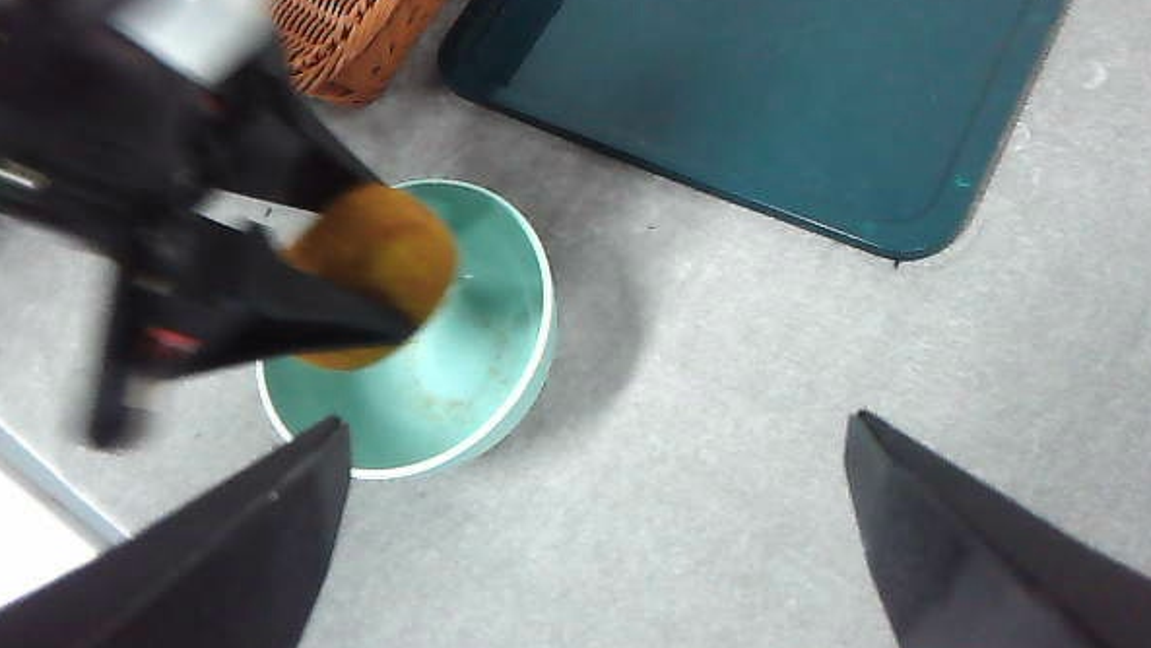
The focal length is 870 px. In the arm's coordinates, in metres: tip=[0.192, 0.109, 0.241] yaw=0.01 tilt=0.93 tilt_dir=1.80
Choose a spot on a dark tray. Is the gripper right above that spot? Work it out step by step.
Dark tray: pixel (756, 39)
Where the gripper would land: (773, 624)
Offset right in the image ≈ 0.019 m
Offset up in the image ≈ 0.252 m
Image right, in the arm's axes = (cos(yaw), sin(yaw)) = (cos(0.01), sin(0.01)) = (1.000, 0.010)
Image up, in the arm's axes = (-sin(yaw), cos(yaw)) = (-0.010, 1.000)
Move = offset right × image right + offset up × image up = 0.019 × (1.000, 0.010) + 0.252 × (-0.010, 1.000) = (0.016, 0.252) m
New position = tip + move = (0.192, 0.109) + (0.016, 0.252) = (0.208, 0.361) m
Distance to move = √(0.016² + 0.252²) = 0.253 m
Lined up (within 0.02 m)? 0.253 ≥ 0.02, so no
